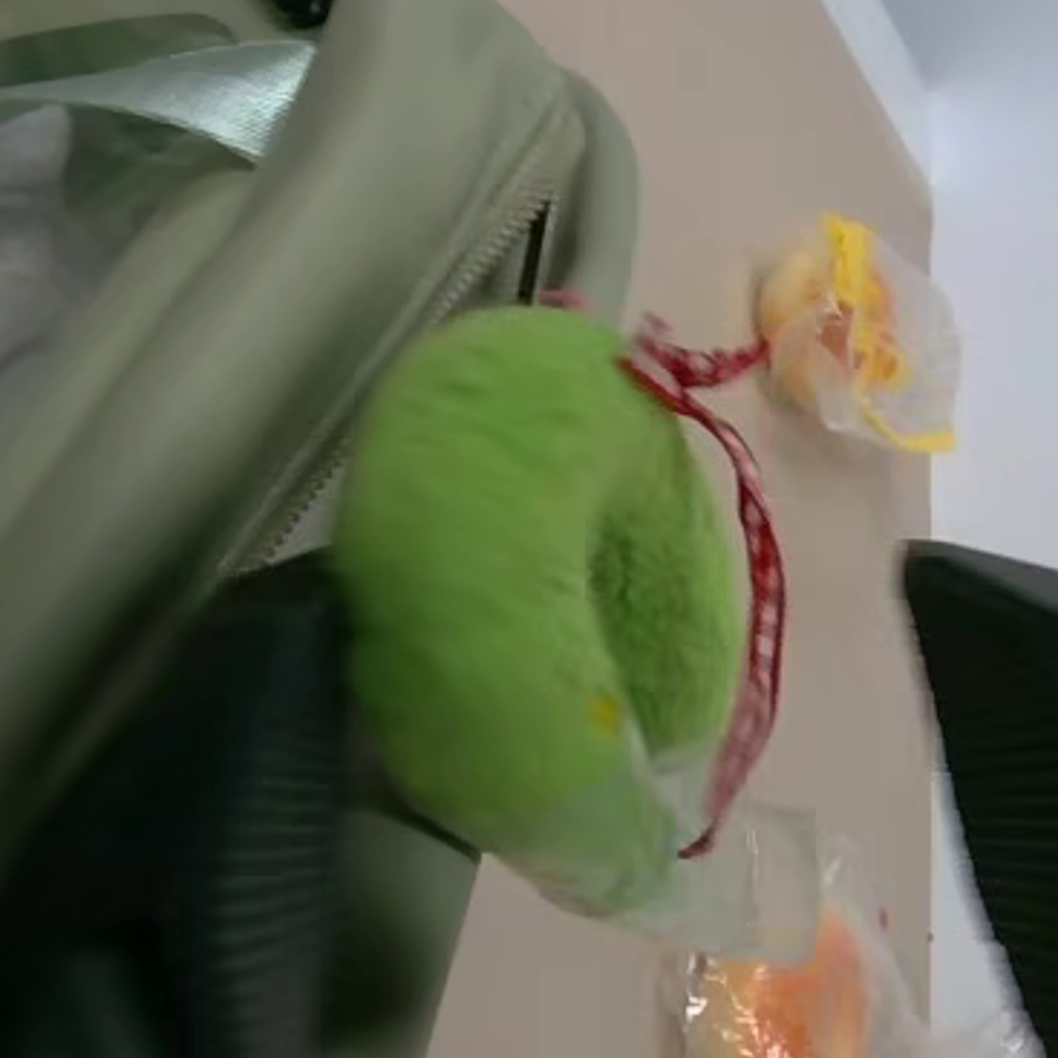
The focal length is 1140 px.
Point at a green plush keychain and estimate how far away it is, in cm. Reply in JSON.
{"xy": [529, 534], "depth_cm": 8.9}
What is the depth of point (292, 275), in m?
0.107
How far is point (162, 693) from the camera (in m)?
0.073
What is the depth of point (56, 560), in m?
0.090
